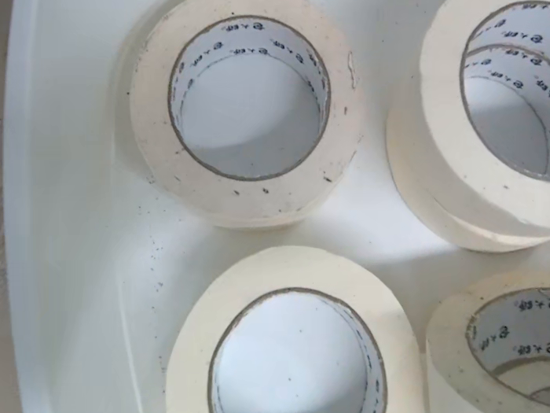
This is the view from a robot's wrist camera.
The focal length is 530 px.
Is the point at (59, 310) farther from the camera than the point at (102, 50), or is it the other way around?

the point at (102, 50)

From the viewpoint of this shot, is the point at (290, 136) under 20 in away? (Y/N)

Y

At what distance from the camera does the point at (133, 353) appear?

~10.4 in

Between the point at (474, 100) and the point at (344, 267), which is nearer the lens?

the point at (344, 267)

